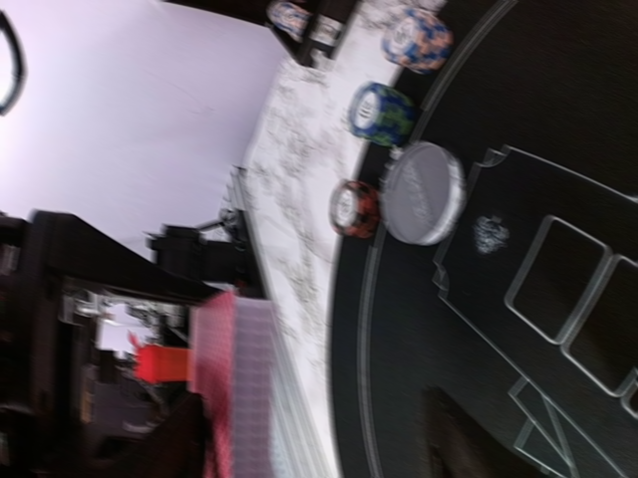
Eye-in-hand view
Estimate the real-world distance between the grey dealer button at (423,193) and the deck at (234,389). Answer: Best guess: 5.8 inches.
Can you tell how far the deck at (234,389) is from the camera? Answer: About 3.5 inches.
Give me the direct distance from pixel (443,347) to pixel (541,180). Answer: They're about 3.9 inches apart.
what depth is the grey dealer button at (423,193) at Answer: It's about 7.3 inches away.
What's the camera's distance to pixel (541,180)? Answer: Depth: 5.0 inches.
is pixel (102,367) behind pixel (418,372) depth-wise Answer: Yes
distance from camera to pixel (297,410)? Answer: About 12.3 inches from the camera.
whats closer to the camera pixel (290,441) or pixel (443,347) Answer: Pixel (443,347).
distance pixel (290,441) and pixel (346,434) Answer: Approximately 4.7 inches.
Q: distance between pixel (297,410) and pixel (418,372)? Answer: About 7.0 inches, straight-line.
